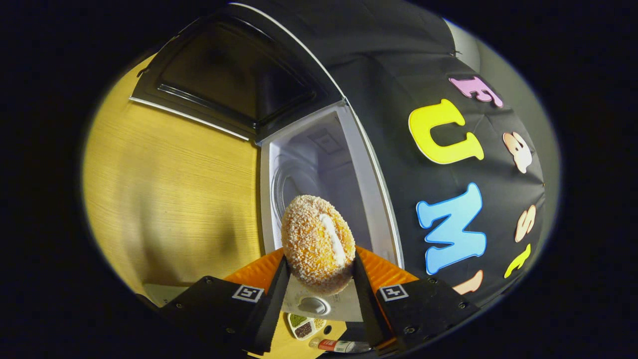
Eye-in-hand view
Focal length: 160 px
(1) Tell me how far it is between the crumb-coated bread roll seen at (x=317, y=243) and the spot at (x=325, y=108). Answer in a sentence.
Solution: The actual distance between the crumb-coated bread roll seen at (x=317, y=243) and the spot at (x=325, y=108) is close to 25.7cm.
(2) Tell me how far it is between the spot at (x=243, y=282) and the spot at (x=221, y=103). Answer in a sentence.
Solution: The actual distance between the spot at (x=243, y=282) and the spot at (x=221, y=103) is close to 29.8cm.
(3) Tell me how far it is between the spot at (x=284, y=166) and the spot at (x=222, y=208). Answer in a sentence.
Solution: The actual distance between the spot at (x=284, y=166) and the spot at (x=222, y=208) is close to 17.8cm.
(4) Tell me how far it is between the spot at (x=251, y=147) and the spot at (x=225, y=161). Answer in a sentence.
Solution: The actual distance between the spot at (x=251, y=147) and the spot at (x=225, y=161) is close to 9.4cm.
